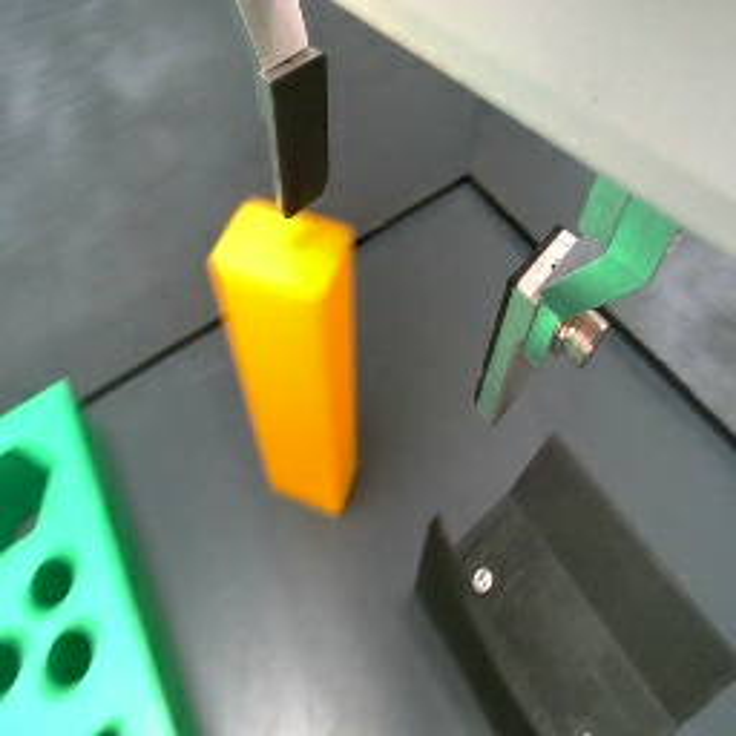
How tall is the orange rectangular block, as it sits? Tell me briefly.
It stands 15.0cm high.

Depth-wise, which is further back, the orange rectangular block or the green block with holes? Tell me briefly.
The green block with holes, it's more distant.

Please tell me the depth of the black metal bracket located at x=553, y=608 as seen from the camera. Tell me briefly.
About 25.3cm from the camera.

